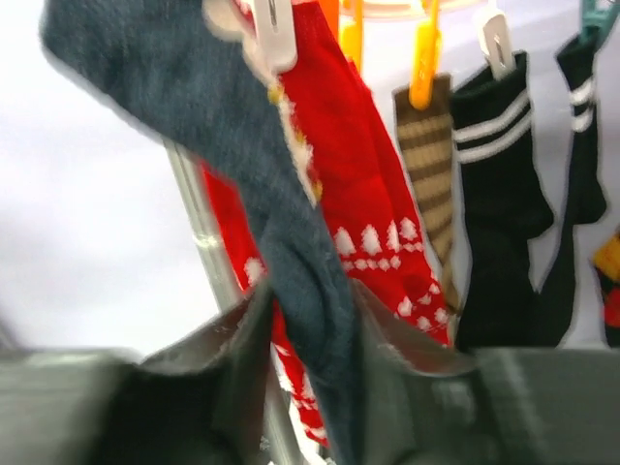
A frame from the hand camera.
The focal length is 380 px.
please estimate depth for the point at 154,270 It's roughly 47.2 centimetres from the lens.
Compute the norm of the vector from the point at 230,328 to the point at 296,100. Around 10.3 centimetres.
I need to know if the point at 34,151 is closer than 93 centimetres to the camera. yes
